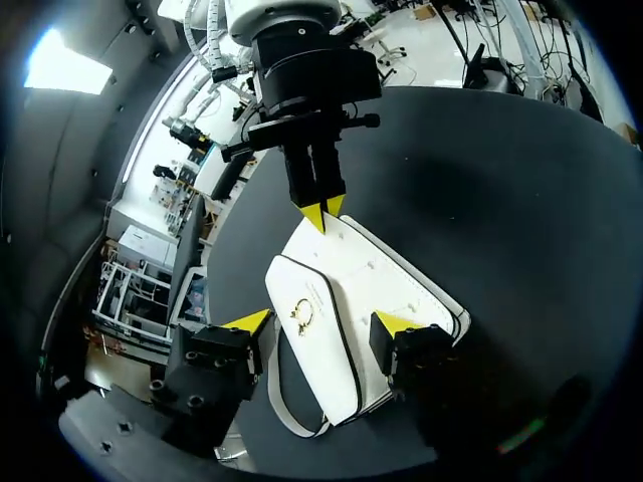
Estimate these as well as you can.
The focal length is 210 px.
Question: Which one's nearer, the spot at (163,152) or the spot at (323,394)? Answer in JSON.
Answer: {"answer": "spot at (323,394)"}

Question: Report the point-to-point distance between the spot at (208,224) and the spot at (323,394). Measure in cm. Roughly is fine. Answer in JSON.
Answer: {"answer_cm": 522}

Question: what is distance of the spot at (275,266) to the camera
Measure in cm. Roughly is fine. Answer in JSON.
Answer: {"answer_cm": 25}

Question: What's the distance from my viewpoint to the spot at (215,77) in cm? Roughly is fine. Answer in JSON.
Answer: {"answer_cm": 11}

